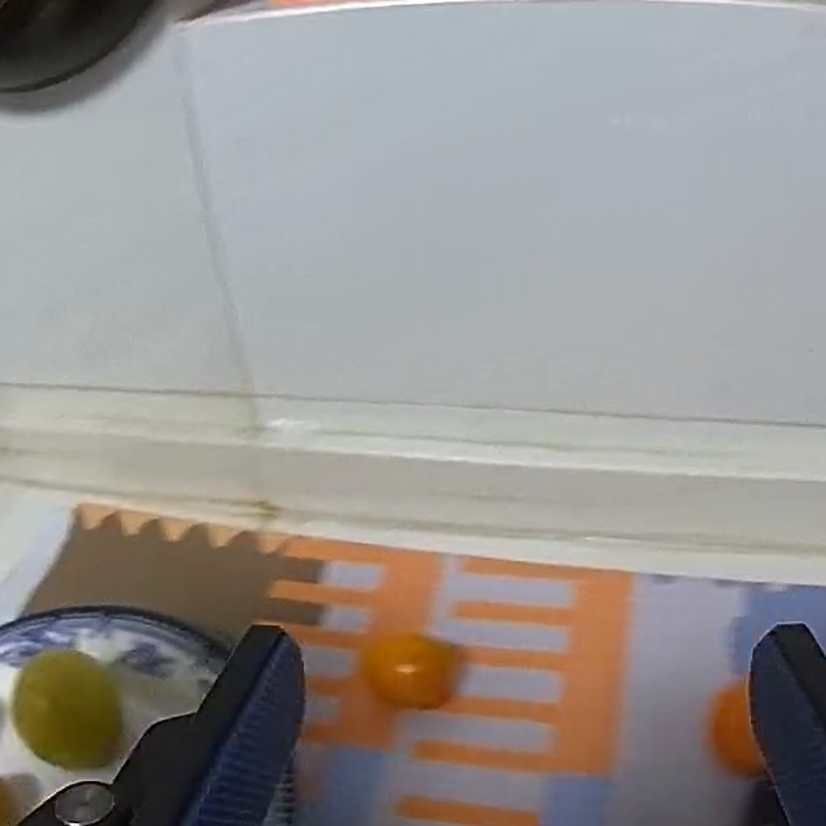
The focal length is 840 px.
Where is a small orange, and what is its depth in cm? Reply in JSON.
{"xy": [412, 668], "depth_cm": 30.8}
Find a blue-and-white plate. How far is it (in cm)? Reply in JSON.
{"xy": [161, 663], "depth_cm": 32.4}
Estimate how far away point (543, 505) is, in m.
0.390
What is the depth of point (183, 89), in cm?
31.3
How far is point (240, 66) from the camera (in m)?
0.305
